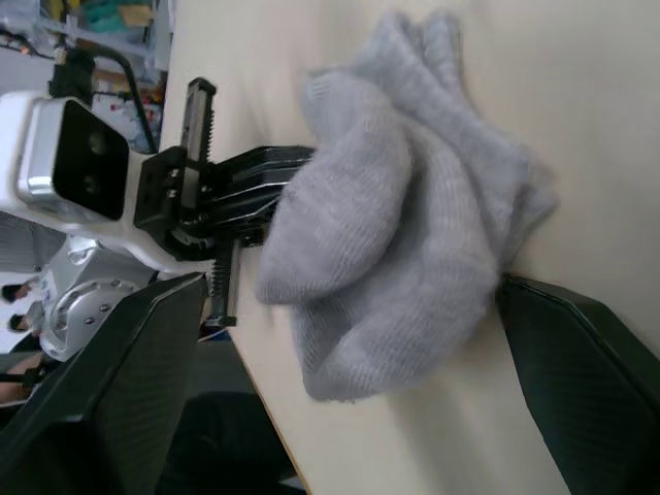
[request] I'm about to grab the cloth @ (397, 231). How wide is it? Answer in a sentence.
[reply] The cloth @ (397, 231) is approximately 7.0 centimeters in width.
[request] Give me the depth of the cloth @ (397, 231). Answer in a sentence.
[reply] In camera coordinates, the cloth @ (397, 231) has a depth of 9.4 centimeters.
